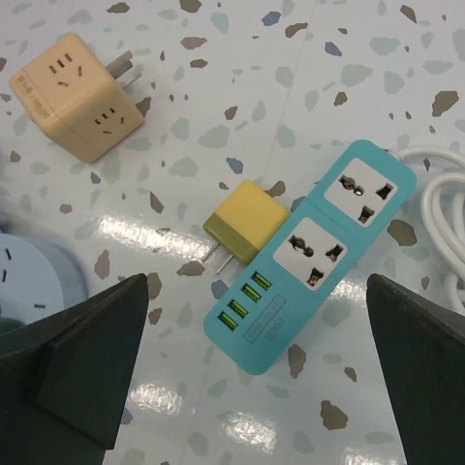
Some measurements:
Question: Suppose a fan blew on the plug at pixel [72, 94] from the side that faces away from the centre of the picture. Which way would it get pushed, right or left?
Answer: Right.

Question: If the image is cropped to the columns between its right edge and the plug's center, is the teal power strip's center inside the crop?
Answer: Yes.

